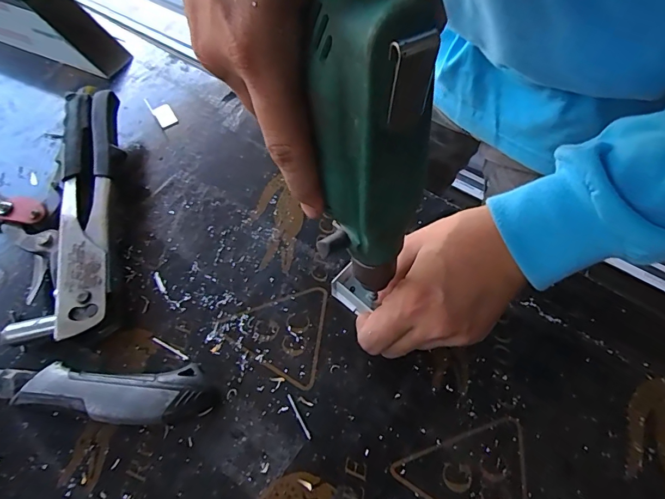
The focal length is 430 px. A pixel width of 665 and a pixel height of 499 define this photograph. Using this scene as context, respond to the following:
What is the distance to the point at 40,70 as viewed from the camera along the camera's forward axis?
511mm

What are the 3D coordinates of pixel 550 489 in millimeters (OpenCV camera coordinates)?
(139, 153, 269)

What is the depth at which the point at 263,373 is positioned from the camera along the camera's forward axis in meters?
0.316

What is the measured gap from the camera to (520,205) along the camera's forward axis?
0.254 meters

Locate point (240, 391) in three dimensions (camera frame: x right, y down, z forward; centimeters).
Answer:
(-6.7, 10.4, 31.1)

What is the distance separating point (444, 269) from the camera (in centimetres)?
26.2

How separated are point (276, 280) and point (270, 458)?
5.28 inches

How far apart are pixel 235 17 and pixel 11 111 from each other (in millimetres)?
466

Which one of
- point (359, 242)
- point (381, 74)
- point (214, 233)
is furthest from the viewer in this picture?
point (214, 233)

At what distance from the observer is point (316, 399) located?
305 mm

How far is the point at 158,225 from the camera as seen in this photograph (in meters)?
0.388

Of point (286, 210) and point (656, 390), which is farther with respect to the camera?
point (286, 210)

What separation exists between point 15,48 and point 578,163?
65.0cm

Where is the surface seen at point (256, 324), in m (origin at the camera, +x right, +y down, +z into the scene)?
(-0.059, 0.059, 0.336)

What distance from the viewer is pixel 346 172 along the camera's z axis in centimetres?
19.0

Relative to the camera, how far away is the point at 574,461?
0.276 metres

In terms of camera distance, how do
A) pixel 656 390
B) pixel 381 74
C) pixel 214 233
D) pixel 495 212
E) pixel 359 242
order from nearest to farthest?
pixel 381 74 → pixel 359 242 → pixel 495 212 → pixel 656 390 → pixel 214 233

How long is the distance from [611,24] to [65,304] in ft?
1.309

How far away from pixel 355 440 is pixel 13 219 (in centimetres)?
34.4

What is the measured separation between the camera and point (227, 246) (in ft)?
1.227

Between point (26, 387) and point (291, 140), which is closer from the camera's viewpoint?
point (291, 140)

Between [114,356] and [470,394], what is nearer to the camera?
[470,394]

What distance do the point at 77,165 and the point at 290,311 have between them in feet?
0.767
